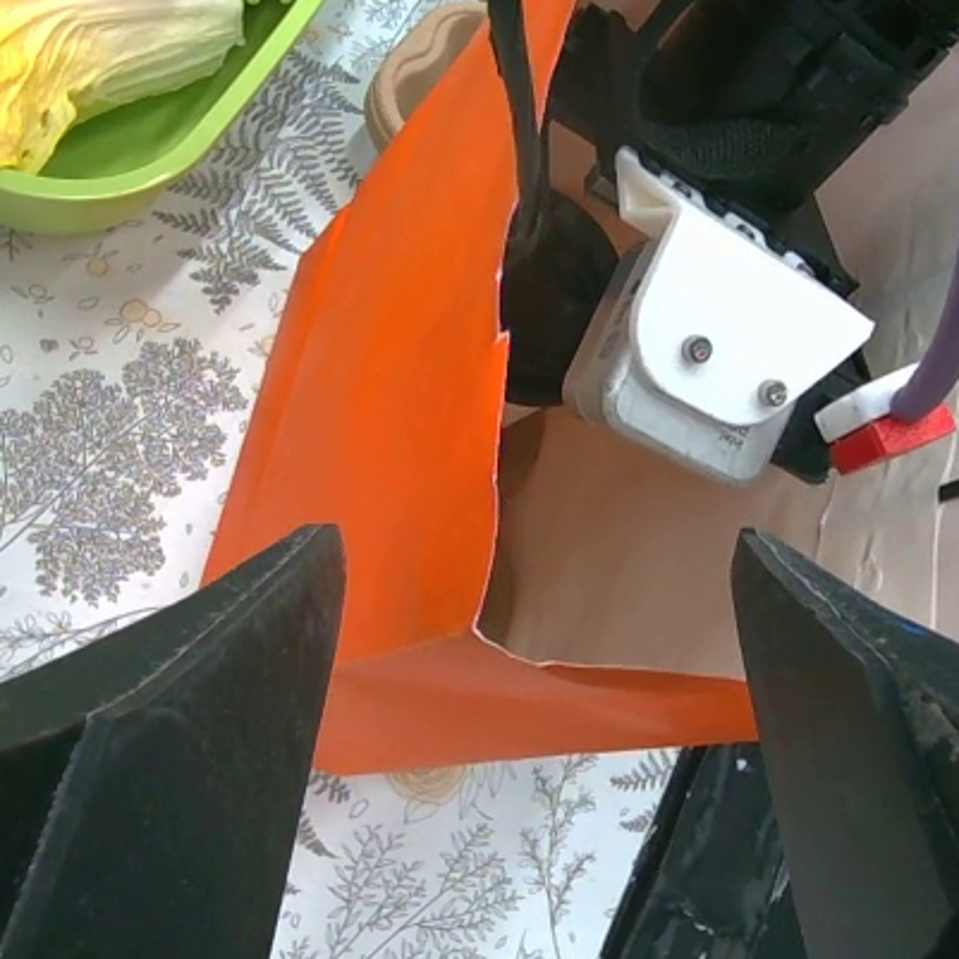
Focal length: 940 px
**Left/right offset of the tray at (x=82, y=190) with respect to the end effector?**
Left 6.4 in

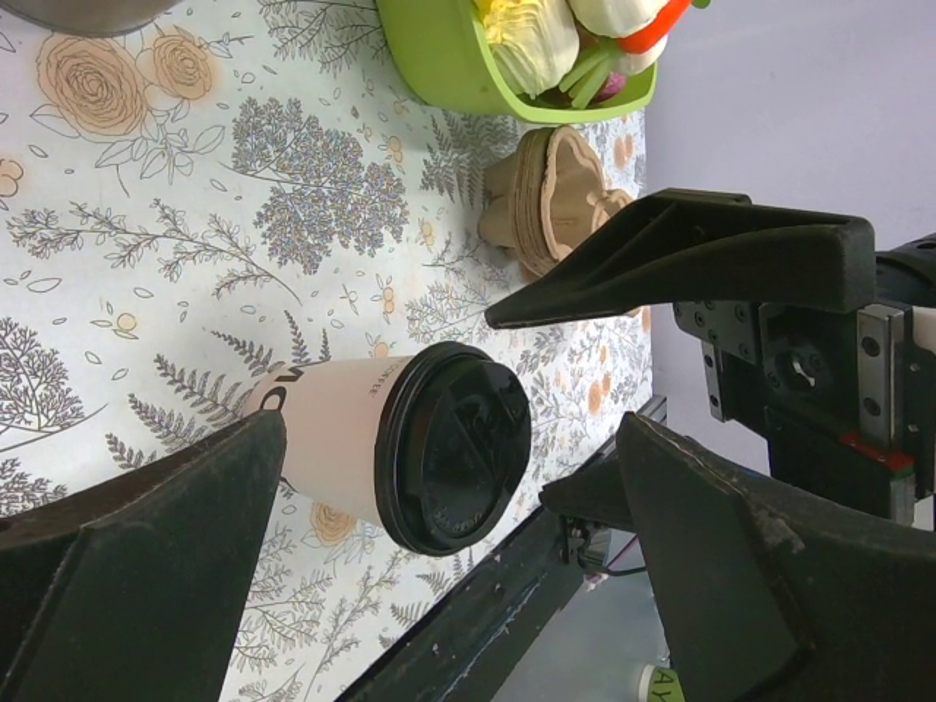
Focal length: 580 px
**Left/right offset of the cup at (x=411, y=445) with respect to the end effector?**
Left 0.6 in

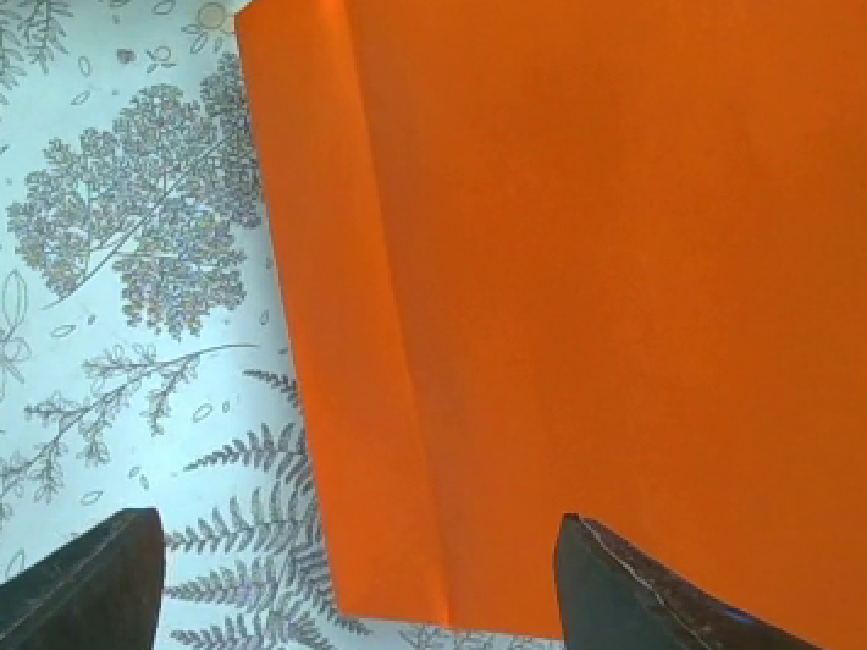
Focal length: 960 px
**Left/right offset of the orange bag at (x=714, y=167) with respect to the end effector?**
Right 3.0 in

